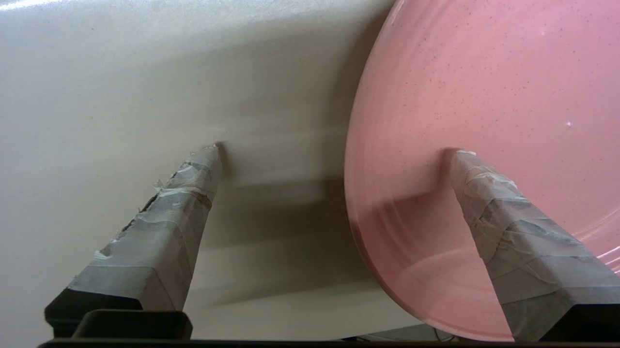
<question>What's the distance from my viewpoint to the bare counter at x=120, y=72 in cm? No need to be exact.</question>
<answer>11</answer>
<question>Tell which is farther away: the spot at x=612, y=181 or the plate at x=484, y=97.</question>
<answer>spot at x=612, y=181</answer>
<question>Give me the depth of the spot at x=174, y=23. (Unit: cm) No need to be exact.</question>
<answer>11</answer>
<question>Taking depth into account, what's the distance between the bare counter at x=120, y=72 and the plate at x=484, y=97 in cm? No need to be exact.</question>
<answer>14</answer>
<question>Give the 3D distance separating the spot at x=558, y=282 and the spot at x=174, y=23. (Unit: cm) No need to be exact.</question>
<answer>13</answer>
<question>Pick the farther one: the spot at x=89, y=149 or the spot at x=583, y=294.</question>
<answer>spot at x=89, y=149</answer>
